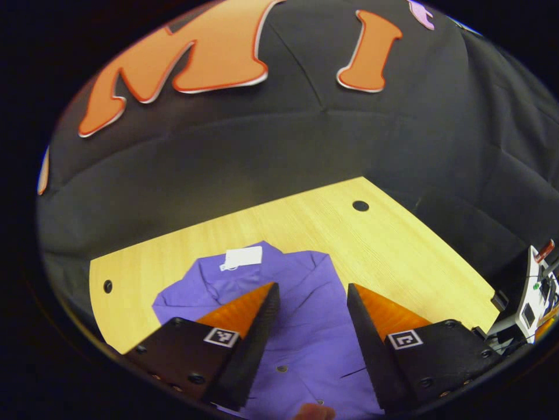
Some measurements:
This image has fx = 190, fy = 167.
Relative to the camera, the pale wooden counter at [408, 262] sits at a depth of 37 centimetres.
Measured from the camera, the point at [320, 80] is 28 centimetres away.
Going straight from the pale wooden counter at [408, 262] to the purple button-front garment at [297, 326] covers 33 centimetres.
The purple button-front garment at [297, 326] appears at a camera distance of 29 centimetres.
In this image, the depth of the point at [385, 268] is roughly 37 centimetres.
The distance separating the point at [342, 170] and the point at [332, 114] is roughly 26 centimetres.
